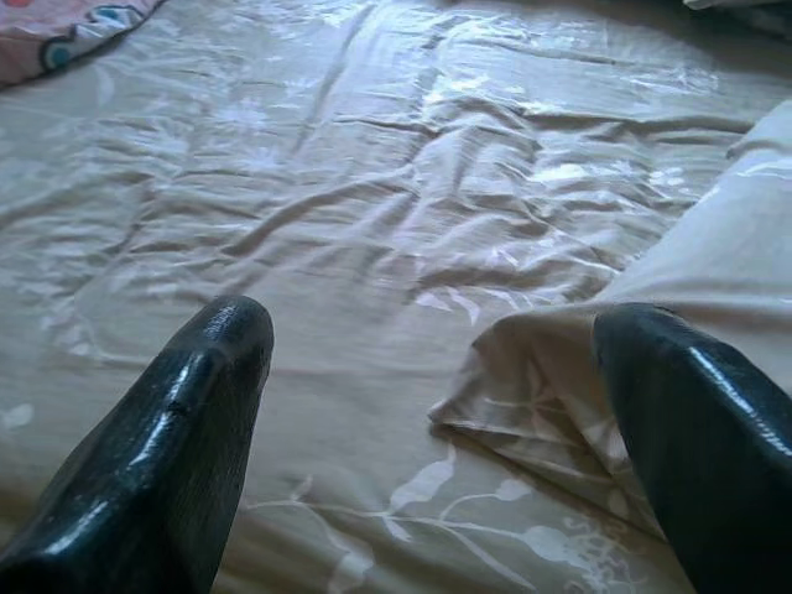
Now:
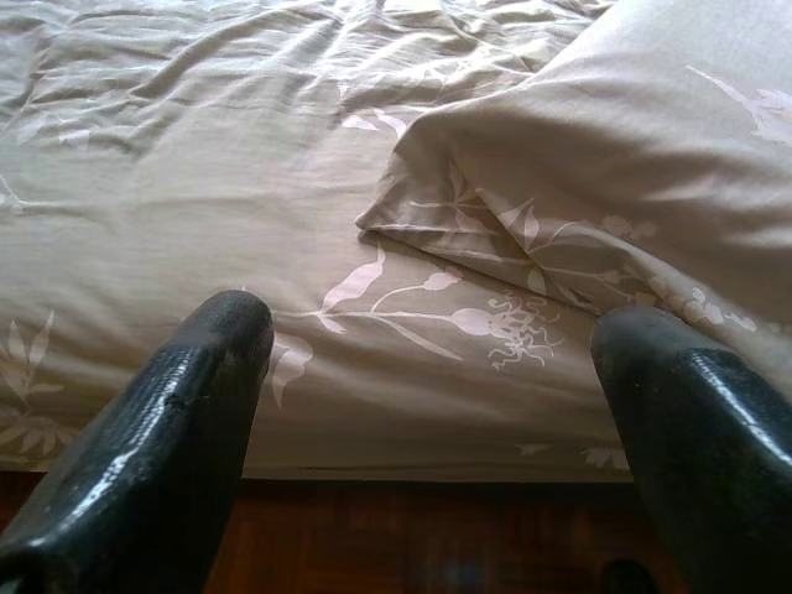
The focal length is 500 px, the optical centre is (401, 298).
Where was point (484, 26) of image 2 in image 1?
[554, 212]
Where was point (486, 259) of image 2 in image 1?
[565, 472]
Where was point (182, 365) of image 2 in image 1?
on the gripper
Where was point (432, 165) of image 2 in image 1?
[511, 366]
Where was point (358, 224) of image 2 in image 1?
[430, 417]
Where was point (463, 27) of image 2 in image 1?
[534, 211]
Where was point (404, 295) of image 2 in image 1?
[474, 503]
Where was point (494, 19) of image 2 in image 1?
[563, 205]
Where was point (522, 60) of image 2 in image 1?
[592, 249]
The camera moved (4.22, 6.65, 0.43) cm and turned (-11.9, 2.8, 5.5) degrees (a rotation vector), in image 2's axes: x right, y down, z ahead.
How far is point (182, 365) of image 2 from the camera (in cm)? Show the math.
Match in image 1: it moves with the camera, so can't triangulate
Estimated depth: about 6.8 cm
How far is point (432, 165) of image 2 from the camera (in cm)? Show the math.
Match in image 1: (511, 366)
Lens distortion: small
With the camera's turn undone = (511, 366) rotated by (11.9, -2.8, -5.5) degrees = (486, 252)
Disparity in y = 252 - 165 = 87 px
Pixels from centre = 252 - 298 = -46 px
Depth = (focal length * move down - pixels from centre * move ahead) / disparity = (500 * 6.65 - (-46) * 0.43) / 87 = (3325 - (-19.78)) / 87 = 3344.78 / 87 = 38.4 cm
